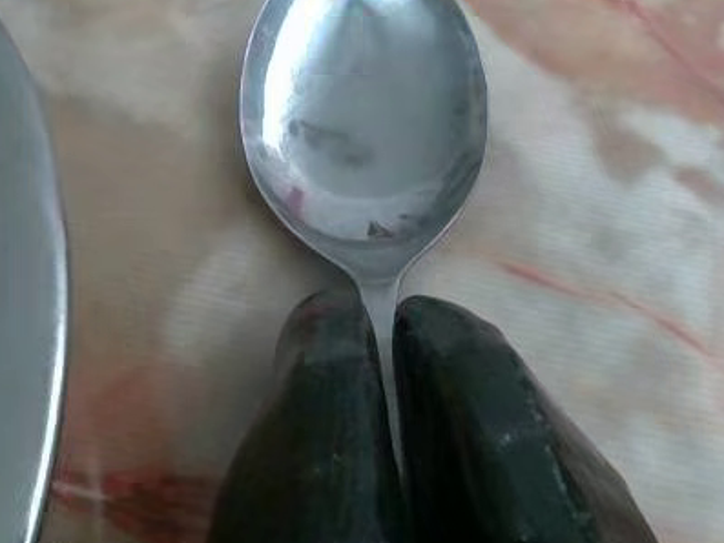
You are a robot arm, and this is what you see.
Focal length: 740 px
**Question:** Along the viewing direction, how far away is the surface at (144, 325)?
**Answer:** Close to 10.3cm.

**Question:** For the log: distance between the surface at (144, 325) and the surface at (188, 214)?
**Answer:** 1.9cm

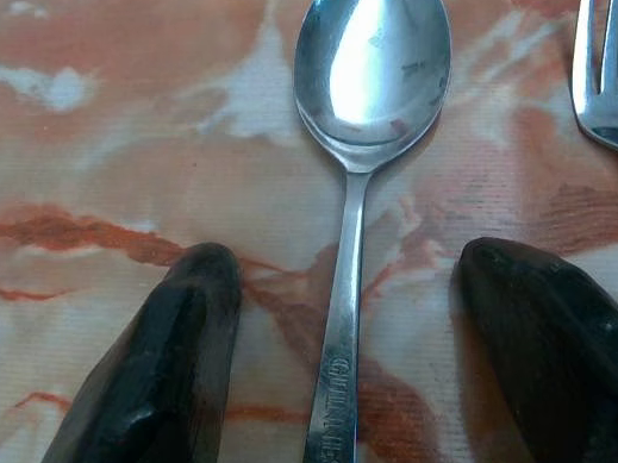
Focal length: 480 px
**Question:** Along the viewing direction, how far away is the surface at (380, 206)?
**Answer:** Close to 11.5cm.

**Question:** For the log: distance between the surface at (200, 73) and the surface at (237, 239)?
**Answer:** 5.7cm

